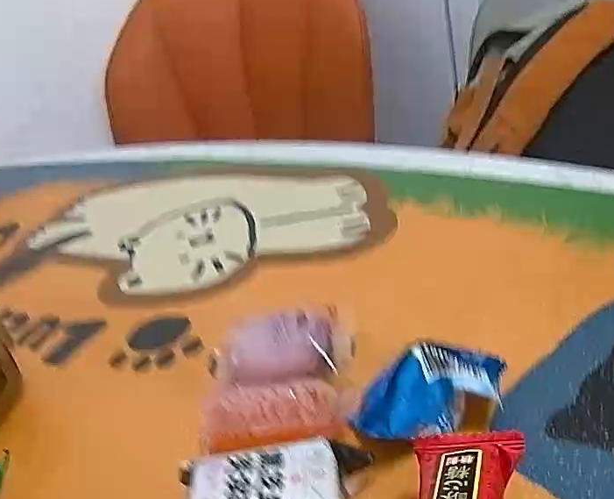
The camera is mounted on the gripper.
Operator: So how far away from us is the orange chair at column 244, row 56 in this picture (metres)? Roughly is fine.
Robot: 1.13 metres.
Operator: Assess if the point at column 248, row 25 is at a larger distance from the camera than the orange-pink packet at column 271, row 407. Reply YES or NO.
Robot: YES.
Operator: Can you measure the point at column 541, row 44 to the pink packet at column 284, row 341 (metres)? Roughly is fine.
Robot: 0.59 metres.
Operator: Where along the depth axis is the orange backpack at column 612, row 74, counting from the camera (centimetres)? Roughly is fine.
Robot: 62 centimetres.
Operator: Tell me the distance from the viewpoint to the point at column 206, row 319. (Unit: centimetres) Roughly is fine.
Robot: 35 centimetres.
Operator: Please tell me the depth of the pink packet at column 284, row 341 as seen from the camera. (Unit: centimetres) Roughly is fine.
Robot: 27 centimetres.
